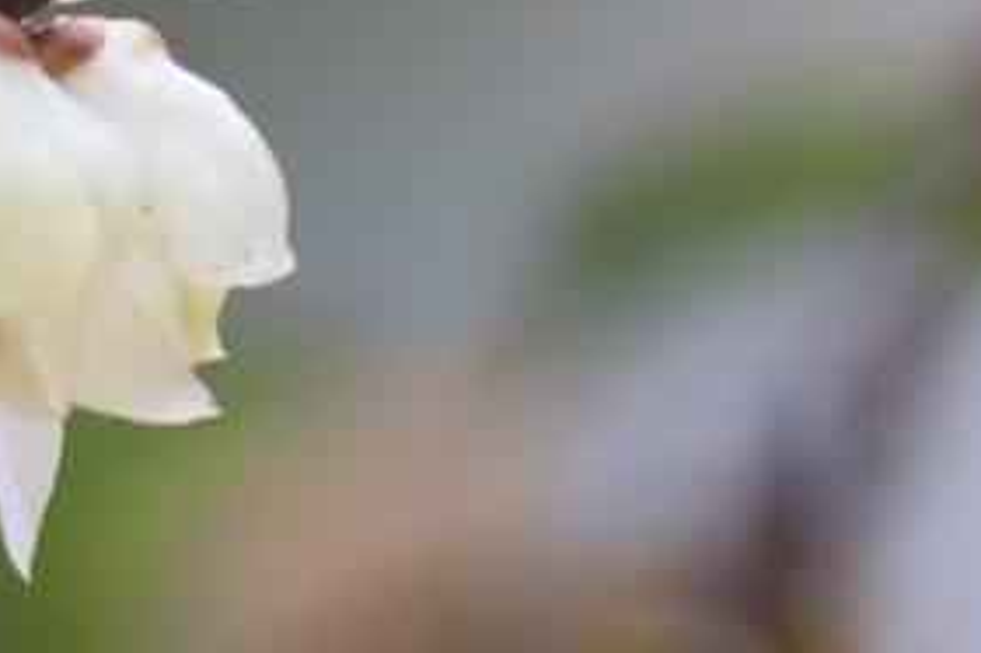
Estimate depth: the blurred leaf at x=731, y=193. around 31.0 cm
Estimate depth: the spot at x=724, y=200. around 31.0 cm
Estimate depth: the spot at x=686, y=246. around 31.1 cm
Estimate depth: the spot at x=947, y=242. around 26.7 cm
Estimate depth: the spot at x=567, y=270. around 31.6 cm
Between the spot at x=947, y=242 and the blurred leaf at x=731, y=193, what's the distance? around 4.3 cm
